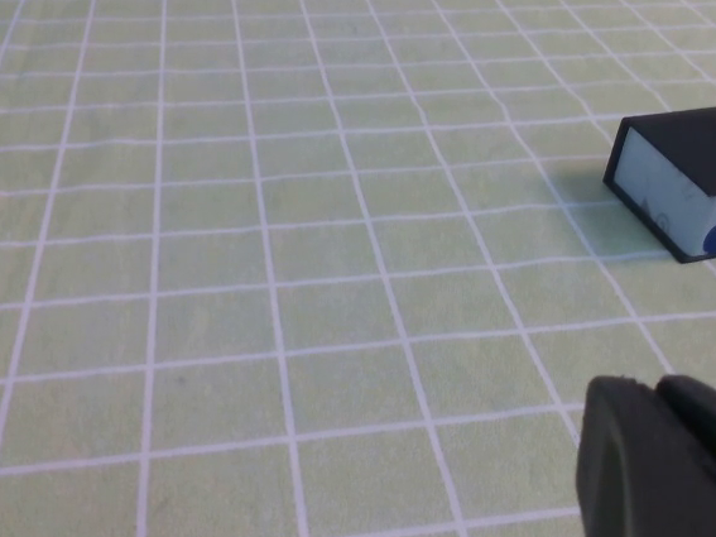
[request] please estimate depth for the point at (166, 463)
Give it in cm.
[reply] 25.4 cm
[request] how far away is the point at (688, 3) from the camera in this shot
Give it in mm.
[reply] 594 mm
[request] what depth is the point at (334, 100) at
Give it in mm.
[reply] 452 mm
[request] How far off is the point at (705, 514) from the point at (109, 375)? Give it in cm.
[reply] 24.2 cm
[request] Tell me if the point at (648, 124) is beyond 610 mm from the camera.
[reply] No
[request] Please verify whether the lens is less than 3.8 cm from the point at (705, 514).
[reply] No
